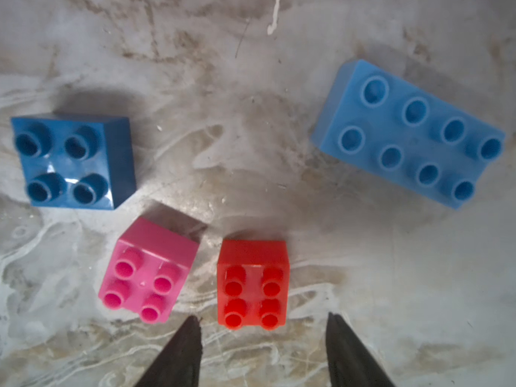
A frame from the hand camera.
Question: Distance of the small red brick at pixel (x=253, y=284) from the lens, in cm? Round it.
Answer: 11 centimeters from the camera.

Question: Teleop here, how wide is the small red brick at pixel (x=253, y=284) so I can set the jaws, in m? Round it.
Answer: It's about 0.03 meters across.

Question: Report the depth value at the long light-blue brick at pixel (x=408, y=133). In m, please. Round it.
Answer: 0.09 meters from the camera.

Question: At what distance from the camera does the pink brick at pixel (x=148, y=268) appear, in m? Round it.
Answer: The depth is 0.11 meters.

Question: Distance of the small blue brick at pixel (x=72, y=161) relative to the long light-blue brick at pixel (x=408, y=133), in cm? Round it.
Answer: Around 12 centimeters.

